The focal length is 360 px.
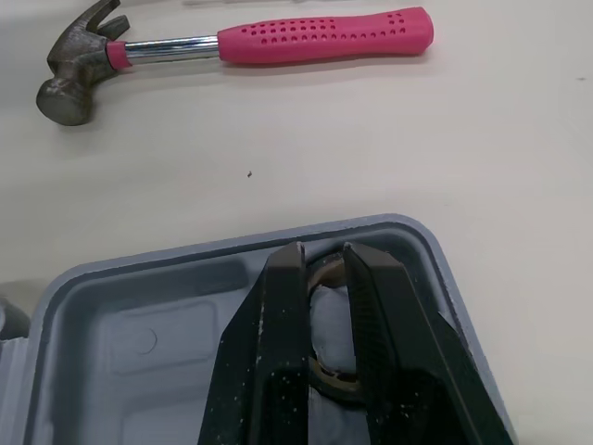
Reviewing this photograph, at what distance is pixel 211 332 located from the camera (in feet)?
0.359

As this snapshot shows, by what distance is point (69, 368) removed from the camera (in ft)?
0.337

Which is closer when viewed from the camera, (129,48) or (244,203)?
(244,203)

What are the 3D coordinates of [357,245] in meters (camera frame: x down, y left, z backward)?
(0.005, -0.016, -0.096)

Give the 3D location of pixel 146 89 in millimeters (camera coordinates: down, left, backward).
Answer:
(-66, 73, -172)

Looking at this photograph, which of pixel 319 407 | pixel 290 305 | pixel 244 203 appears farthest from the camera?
pixel 244 203

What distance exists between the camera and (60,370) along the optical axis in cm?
10.0

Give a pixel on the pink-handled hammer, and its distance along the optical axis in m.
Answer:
[306, 39], 0.165 m

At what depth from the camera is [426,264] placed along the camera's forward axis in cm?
10.8

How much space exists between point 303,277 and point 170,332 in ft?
0.186

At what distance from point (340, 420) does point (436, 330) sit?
0.044 meters

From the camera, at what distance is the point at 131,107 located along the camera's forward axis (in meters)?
0.167

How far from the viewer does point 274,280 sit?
7.3 cm

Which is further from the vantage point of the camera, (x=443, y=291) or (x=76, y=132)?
(x=76, y=132)

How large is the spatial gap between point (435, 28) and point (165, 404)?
0.210m

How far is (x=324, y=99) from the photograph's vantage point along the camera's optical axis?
6.54 inches

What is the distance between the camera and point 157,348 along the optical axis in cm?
10.7

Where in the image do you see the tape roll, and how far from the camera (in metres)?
(325, 271), 0.110 metres
